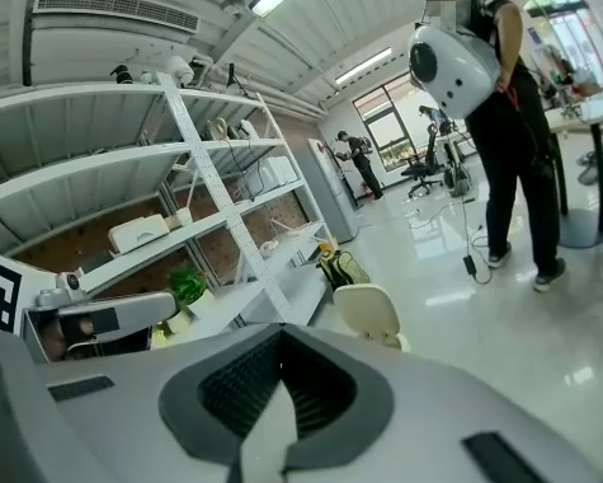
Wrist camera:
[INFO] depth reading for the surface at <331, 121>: 464 cm
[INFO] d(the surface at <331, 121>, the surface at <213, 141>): 471 cm
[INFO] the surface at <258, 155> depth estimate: 170 cm
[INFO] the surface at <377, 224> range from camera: 277 cm
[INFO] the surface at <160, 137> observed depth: 116 cm
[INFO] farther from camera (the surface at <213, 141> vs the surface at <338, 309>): The surface at <213, 141>
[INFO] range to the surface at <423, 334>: 90 cm
